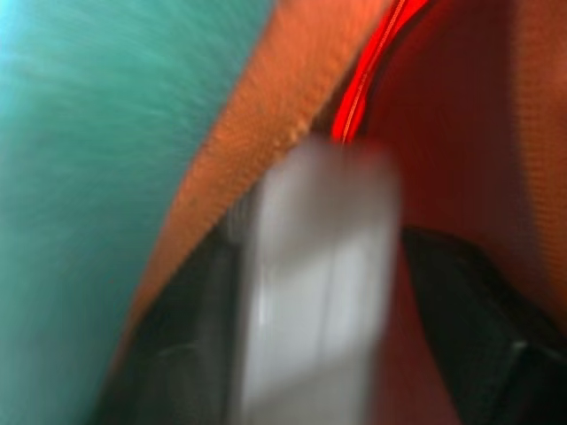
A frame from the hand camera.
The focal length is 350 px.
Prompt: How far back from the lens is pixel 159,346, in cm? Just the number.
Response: 5.8

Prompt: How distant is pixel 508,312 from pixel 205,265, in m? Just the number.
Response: 0.058

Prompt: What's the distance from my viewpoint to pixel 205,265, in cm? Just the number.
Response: 7.0

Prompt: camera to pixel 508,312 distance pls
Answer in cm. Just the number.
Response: 6.4

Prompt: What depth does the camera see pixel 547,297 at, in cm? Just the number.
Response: 6.6

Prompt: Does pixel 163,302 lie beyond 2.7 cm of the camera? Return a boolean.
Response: True

